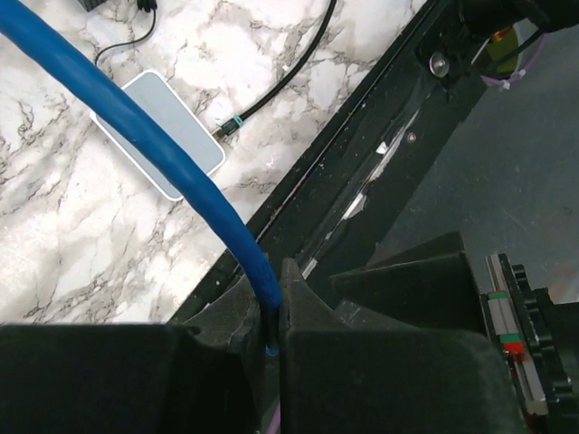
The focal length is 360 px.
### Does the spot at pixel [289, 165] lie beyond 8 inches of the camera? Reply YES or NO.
YES.

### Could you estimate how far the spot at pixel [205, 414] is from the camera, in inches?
1.8 inches.

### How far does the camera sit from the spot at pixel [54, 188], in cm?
30.7 centimeters.

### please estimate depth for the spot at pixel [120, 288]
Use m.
0.333 meters.

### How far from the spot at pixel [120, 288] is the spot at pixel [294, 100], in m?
0.258 meters.

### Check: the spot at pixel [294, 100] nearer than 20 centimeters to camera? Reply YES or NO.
NO.

